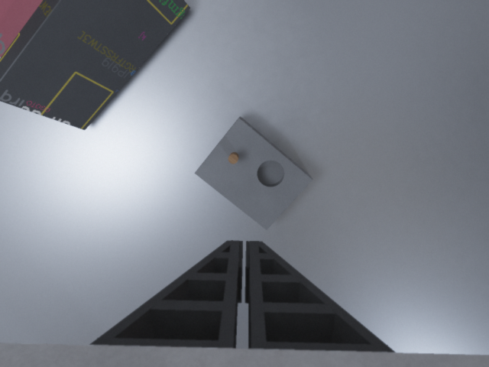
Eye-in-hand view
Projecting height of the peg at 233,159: 1cm
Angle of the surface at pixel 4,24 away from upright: 90 degrees
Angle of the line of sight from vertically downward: 15 degrees
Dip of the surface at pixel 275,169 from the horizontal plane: 0 degrees
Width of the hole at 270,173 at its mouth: 2cm
